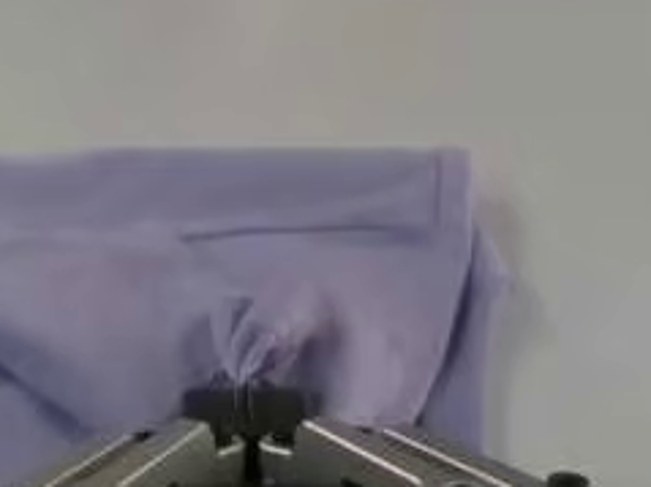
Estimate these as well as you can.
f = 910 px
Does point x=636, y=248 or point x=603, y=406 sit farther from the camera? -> point x=636, y=248
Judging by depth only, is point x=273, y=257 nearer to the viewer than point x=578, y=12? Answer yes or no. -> yes
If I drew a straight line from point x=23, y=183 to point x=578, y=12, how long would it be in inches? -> 11.8 inches
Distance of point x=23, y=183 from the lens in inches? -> 12.1 inches
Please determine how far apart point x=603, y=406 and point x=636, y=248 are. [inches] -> 3.0 inches
